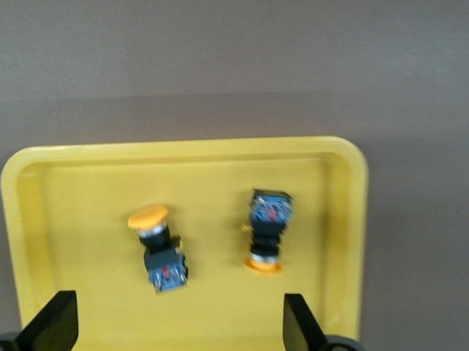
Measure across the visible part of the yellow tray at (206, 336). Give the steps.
True span ≈ 33.3 cm
Edge pixels: (14, 273), (361, 261)
Span in the image = √((361 − 14)² + (273 − 261)²) = 347 px
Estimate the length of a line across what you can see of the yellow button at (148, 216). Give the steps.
True span ≈ 3.8 cm
Edge pixels: (129, 227), (166, 208)
Span in the image = √((166 − 129)² + (227 − 208)²) = 42 px
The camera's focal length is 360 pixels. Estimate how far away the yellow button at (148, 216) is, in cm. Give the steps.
Depth = focal length × true span / span in the image = 360 × 3.8 / 42 = 32.6 cm
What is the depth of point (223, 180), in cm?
35.3
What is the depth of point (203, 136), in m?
0.344
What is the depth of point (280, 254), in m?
0.368
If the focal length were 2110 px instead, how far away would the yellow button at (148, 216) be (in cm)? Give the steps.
Depth = focal length × true span / span in the image = 2110 × 3.8 / 42 = 190.9 cm
